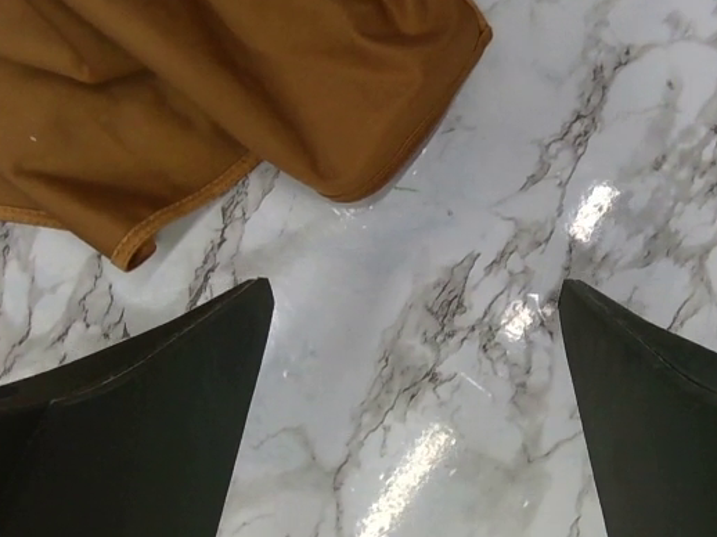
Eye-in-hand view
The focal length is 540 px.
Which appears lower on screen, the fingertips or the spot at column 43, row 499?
The spot at column 43, row 499.
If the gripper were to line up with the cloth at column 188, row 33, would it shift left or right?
Left.
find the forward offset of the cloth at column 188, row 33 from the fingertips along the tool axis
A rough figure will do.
About 11 centimetres.
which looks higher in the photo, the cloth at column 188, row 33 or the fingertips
The cloth at column 188, row 33.
